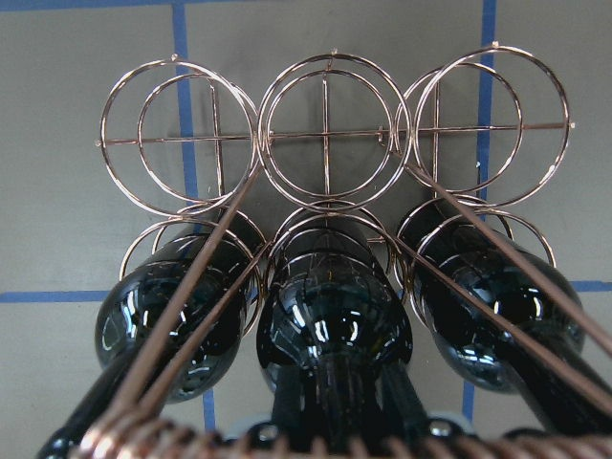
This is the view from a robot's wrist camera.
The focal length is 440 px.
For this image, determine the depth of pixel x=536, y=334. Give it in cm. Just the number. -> 18.7
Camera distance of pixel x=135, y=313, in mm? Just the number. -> 203
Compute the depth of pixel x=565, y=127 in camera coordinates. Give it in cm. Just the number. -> 34.7
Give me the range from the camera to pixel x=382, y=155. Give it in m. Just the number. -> 0.361
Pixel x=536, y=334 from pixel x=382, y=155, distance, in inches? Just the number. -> 8.1
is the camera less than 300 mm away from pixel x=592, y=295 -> no
